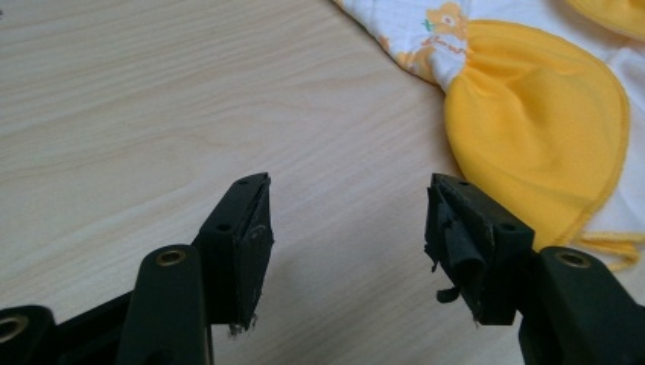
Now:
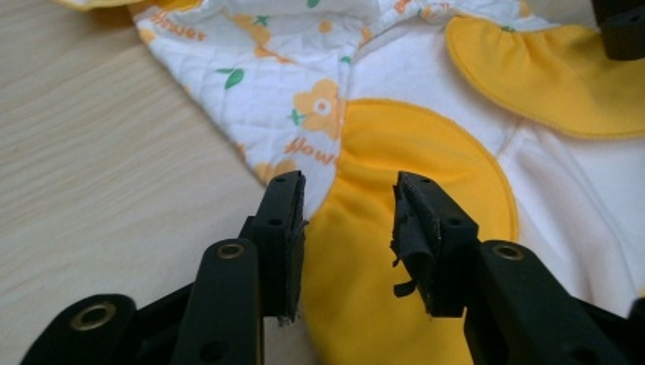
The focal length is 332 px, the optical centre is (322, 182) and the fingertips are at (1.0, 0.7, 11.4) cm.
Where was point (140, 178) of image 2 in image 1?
[305, 57]
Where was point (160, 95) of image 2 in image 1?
[316, 6]
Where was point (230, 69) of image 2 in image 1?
out of view
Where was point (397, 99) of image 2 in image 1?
[510, 21]
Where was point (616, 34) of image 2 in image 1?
out of view
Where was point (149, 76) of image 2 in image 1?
out of view
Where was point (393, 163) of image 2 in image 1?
[512, 59]
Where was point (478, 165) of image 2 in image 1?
[586, 65]
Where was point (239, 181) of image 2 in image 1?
[381, 66]
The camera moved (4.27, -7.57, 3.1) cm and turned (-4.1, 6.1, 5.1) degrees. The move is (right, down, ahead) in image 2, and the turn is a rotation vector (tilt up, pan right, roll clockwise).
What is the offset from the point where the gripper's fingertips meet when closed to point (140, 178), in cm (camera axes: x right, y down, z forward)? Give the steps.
In image 1: (305, 57)
Lens distortion: small
Without the rotation = (305, 57) rotated by (4.1, -6.1, -5.1) degrees = (256, 31)
Disparity in y = 31 - 178 = -147 px
Pixels from centre = 31 - 182 = -151 px
Depth = (focal length * move down - pixels from centre * move ahead) / disparity = (332 * (-7.57) - (-151) * 3.1) / (-147) = (-2513.24 - (-468.1)) / (-147) = -2045.14 / (-147) = 13.9 cm
Right of the camera = (x - centre x) * depth / focal length = (140 - 322) * 13.9 / 332 = -7.6 cm
Down from the camera = (y - centre y) * depth / focal length = (178 - 182) * 13.9 / 332 = -0.2 cm
From the fingertips = (right, down, depth) - fingertips = (-7.6, -0.2, 13.9) - (1.0, 0.7, 11.4) = (-8.6, -0.9, 2.5) cm
Between the fingers? no
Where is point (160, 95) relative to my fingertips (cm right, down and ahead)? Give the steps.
In image 1: (316, 6)
Lens distortion: small
Without the rotation = (316, 6) rotated by (4.1, -6.1, -5.1) degrees = (262, -25)
Disparity in y = -25 - 95 = -120 px
Pixels from centre = -25 - 182 = -207 px
Depth = (focal length * move down - pixels from centre * move ahead) / disparity = (332 * (-7.57) - (-207) * 3.1) / (-120) = (-2513.24 - (-641.7)) / (-120) = -1871.54 / (-120) = 15.6 cm
Right of the camera = (x - centre x) * depth / focal length = (160 - 322) * 15.6 / 332 = -7.6 cm
Down from the camera = (y - centre y) * depth / focal length = (95 - 182) * 15.6 / 332 = -4.1 cm
From the fingertips = (right, down, depth) - fingertips = (-7.6, -4.1, 15.6) - (1.0, 0.7, 11.4) = (-8.6, -4.8, 4.2) cm
Between the fingers? no
